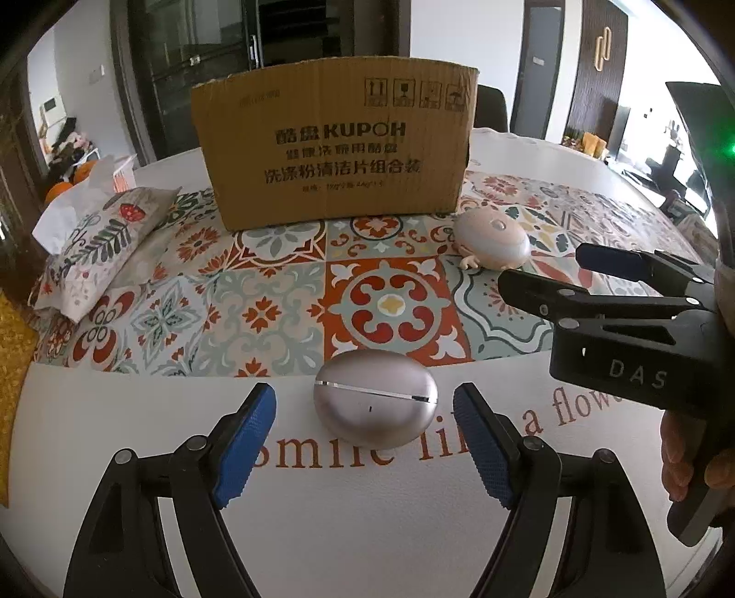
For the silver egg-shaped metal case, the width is 61 millimeters.
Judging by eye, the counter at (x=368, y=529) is 110 millimeters from the camera.
